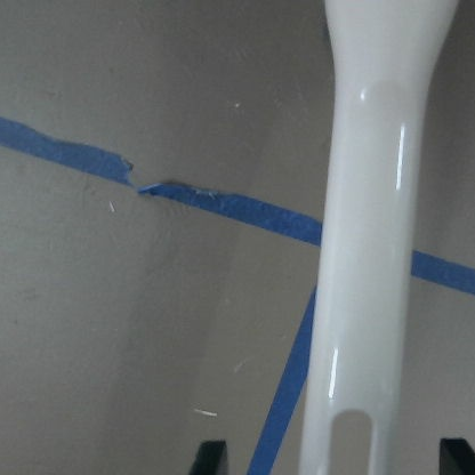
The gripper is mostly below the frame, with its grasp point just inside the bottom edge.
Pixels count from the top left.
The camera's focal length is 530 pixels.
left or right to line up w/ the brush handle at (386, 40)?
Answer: right
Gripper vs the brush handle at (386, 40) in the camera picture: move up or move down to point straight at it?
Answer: up
